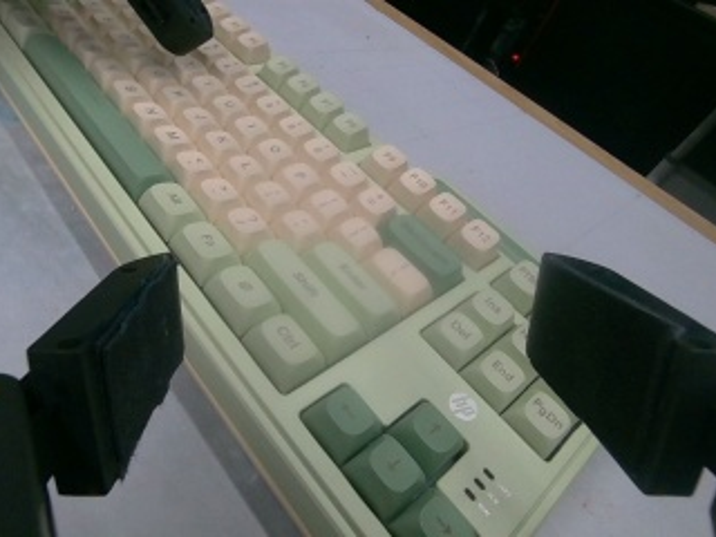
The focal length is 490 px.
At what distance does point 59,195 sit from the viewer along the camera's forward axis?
0.632 feet

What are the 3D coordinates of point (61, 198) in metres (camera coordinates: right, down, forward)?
(-0.124, -0.030, 0.192)

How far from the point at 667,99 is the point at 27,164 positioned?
1.724 metres

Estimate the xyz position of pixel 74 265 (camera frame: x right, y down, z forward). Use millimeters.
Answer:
(-106, -1, 173)

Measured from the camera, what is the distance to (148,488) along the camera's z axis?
0.132 meters

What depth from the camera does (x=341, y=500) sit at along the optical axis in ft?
0.418

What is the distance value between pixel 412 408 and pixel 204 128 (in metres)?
0.148

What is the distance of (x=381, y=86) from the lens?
0.383 m

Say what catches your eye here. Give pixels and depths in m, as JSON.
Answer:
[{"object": "keyboard", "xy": [291, 224], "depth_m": 0.186}, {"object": "arrow keys", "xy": [385, 441], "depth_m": 0.138}]

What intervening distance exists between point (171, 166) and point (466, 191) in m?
0.190

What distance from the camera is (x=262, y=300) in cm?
15.6

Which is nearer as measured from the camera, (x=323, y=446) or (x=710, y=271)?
(x=323, y=446)

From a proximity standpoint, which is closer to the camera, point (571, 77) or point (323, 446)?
point (323, 446)

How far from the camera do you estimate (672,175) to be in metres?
1.497

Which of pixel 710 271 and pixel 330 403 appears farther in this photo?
pixel 710 271

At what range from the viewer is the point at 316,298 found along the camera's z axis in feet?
0.540

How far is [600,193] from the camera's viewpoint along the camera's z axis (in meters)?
0.381

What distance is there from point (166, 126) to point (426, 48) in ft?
1.165
